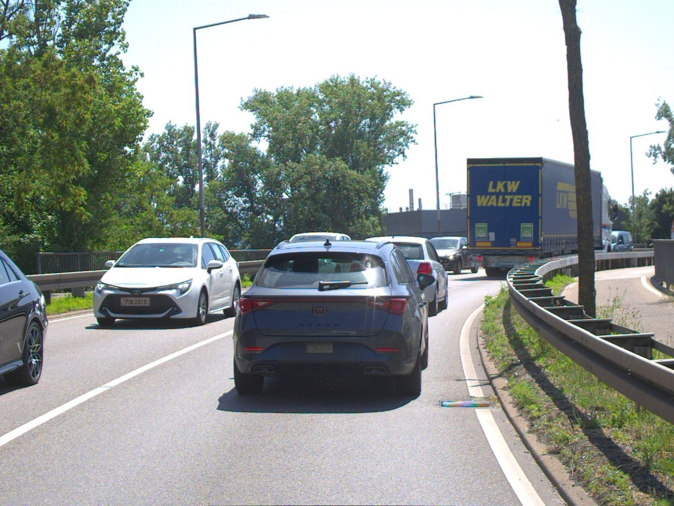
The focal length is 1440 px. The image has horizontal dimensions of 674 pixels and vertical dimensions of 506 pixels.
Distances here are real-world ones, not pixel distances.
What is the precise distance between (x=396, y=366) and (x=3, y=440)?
3.40m

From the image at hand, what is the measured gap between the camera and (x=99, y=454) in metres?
10.0

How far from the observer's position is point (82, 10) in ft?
134

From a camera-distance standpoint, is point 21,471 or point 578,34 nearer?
point 21,471

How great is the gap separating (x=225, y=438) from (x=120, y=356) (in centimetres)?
705

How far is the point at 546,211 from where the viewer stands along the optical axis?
47.7m

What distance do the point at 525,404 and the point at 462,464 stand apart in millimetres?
2824

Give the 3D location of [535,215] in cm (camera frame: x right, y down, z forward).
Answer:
(658, -124, 4799)

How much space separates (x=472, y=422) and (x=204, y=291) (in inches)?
486

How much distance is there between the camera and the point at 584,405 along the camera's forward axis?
1125 cm

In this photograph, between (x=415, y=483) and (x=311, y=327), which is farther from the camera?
(x=311, y=327)

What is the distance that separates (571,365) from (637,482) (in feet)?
19.7

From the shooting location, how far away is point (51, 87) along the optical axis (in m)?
35.4

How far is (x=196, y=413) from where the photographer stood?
1216cm

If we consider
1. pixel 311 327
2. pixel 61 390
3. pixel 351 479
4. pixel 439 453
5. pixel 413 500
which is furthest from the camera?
pixel 61 390

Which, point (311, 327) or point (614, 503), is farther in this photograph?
point (311, 327)

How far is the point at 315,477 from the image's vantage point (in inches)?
358

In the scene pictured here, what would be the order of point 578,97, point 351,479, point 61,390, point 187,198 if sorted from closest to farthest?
point 351,479 < point 61,390 < point 578,97 < point 187,198

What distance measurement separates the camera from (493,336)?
64.7 feet

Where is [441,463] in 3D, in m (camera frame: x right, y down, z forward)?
(0.69, 1.38, 9.53)

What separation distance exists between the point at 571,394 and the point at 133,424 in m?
3.61

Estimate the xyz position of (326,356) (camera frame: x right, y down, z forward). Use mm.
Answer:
(-90, 875, 12368)

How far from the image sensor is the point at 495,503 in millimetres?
8079
